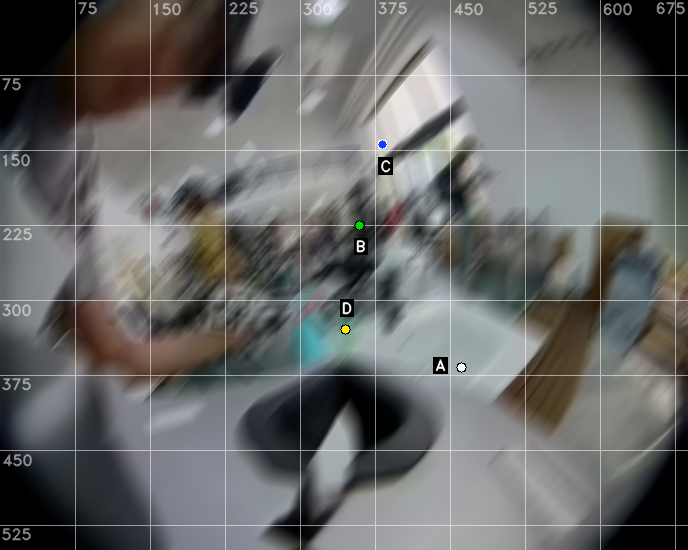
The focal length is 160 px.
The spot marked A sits 31.3 centimeters from the camera.
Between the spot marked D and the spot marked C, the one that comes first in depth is the spot marked D.
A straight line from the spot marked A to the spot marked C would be 615.3 centimeters long.
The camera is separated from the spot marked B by 137.6 centimeters.
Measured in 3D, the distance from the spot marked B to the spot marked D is 112.0 centimeters.
